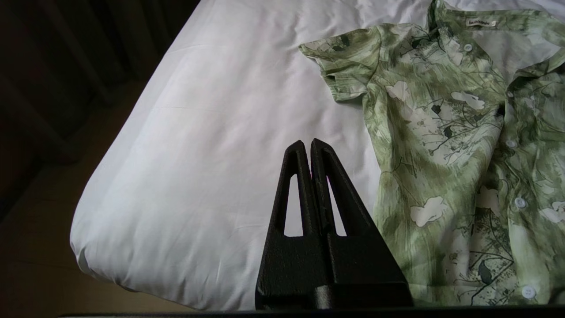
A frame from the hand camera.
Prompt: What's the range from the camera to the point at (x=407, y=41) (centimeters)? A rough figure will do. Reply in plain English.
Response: The point at (x=407, y=41) has a depth from the camera of 54 centimeters.

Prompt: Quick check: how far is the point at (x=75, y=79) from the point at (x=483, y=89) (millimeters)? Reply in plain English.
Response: Straight-line distance, the point at (x=75, y=79) to the point at (x=483, y=89): 1306 millimeters.

